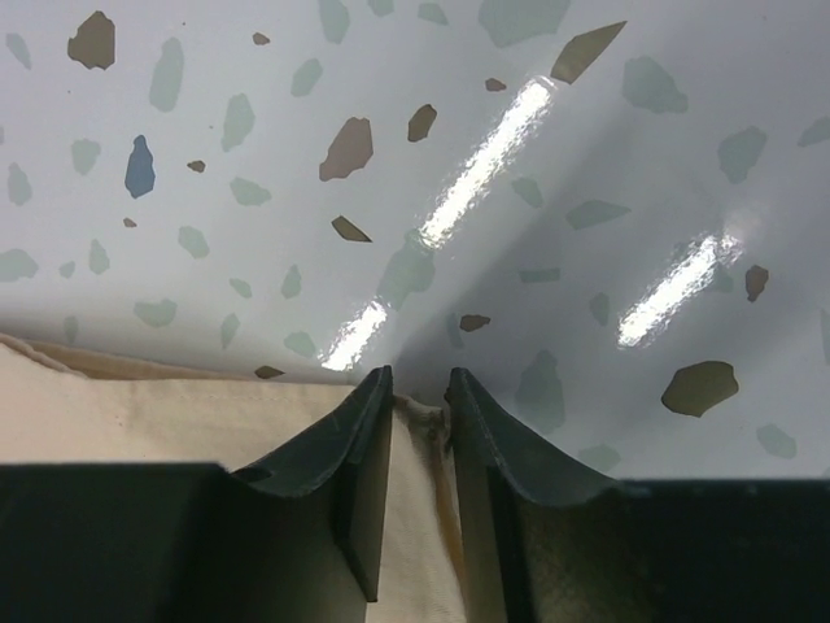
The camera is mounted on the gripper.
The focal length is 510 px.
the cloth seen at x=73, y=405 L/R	left
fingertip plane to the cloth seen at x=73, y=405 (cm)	1.4
